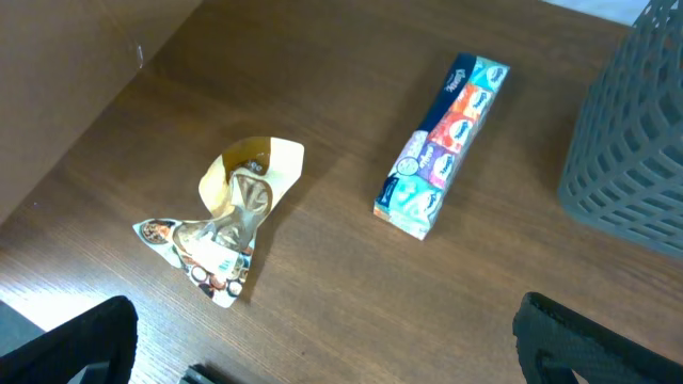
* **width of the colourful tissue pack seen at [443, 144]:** 6.5 cm.
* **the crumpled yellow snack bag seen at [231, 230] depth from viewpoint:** 41.8 cm.
